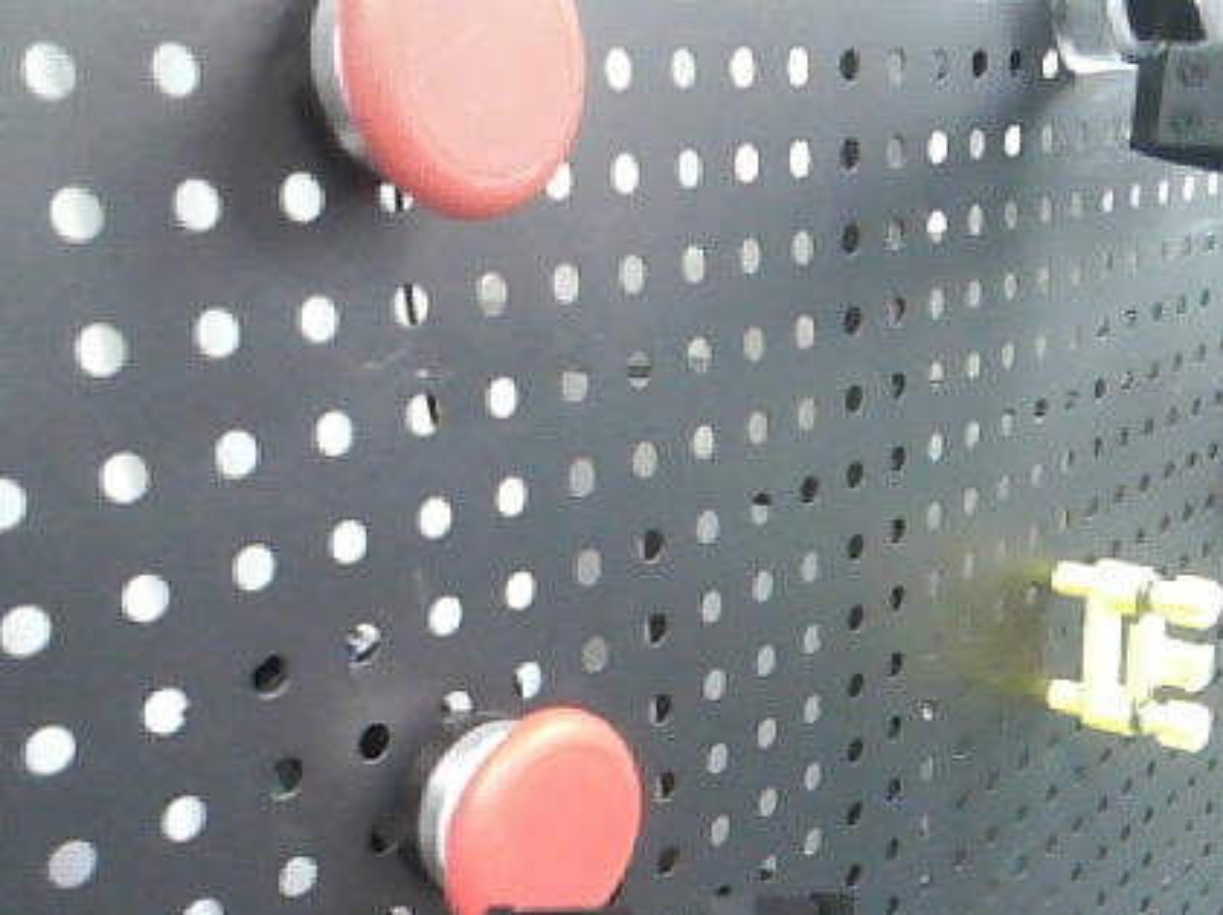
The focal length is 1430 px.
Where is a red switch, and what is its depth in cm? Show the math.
Pixel: (448, 94)
Opposite edges: (326, 108), (582, 108)
Span in pixels = 582 - 326 = 256 px
True span ≈ 3.5 cm
Distance from the camera = focal length · true span / span in pixels = 1430 · 3.5 / 256 = 19.6 cm
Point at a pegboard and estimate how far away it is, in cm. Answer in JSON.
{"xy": [204, 466], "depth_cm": 19.4}
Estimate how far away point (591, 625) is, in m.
0.255
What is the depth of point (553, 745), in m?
0.218
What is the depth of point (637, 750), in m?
0.269
